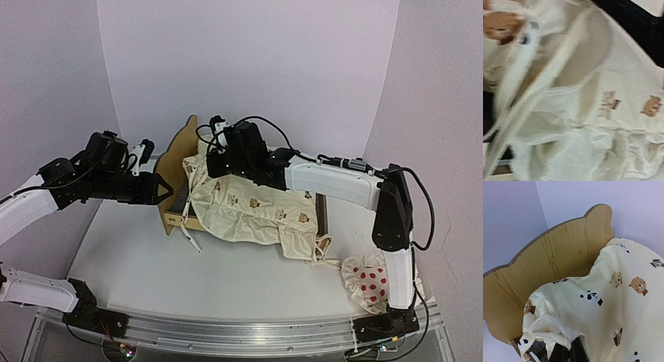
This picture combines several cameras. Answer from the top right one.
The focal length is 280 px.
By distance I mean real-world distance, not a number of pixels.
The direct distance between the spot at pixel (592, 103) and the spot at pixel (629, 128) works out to 6.8 centimeters.
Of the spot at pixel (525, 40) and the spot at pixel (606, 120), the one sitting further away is the spot at pixel (606, 120).
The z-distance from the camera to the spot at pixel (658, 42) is 15.9 centimeters.
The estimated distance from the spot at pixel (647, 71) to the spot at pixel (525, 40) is 16.3 centimeters.
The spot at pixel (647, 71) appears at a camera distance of 28.7 centimeters.
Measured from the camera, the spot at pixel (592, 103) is 26.1 centimeters away.
